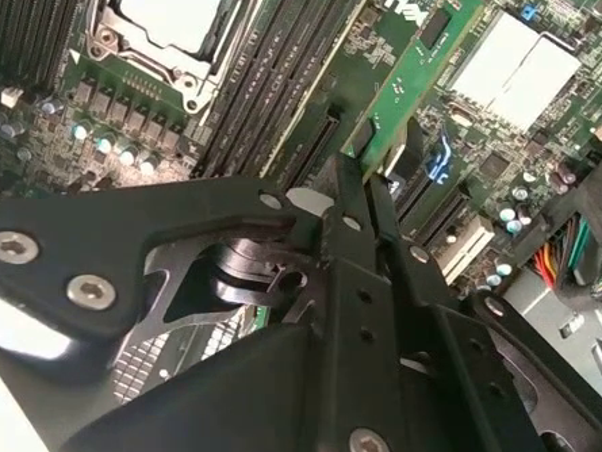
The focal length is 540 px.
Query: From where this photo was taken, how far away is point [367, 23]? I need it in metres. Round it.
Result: The camera is 0.25 m from point [367, 23].
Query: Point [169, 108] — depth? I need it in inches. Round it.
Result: Its depth is about 11 in.
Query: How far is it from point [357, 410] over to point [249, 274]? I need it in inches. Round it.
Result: ~2 in
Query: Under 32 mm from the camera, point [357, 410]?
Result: No
